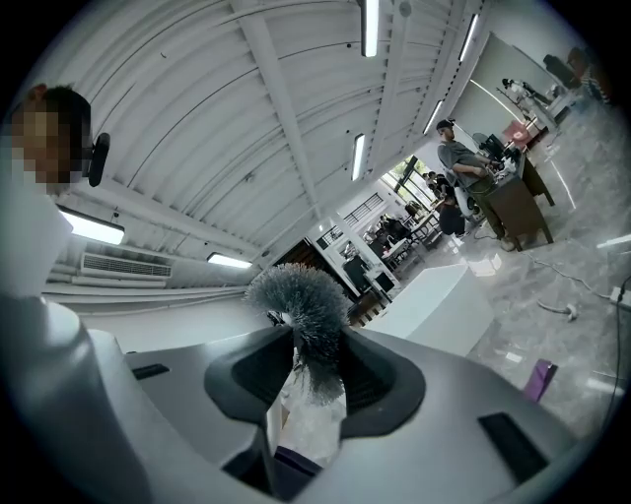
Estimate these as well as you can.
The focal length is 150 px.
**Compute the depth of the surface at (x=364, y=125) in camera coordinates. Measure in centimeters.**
About 225.6 cm.

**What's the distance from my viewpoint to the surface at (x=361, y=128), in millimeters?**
Estimated at 2277 mm.

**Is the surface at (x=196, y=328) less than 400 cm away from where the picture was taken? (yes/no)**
yes

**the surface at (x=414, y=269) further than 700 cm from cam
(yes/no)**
no

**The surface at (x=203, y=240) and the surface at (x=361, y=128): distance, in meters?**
About 3.400 m, straight-line.

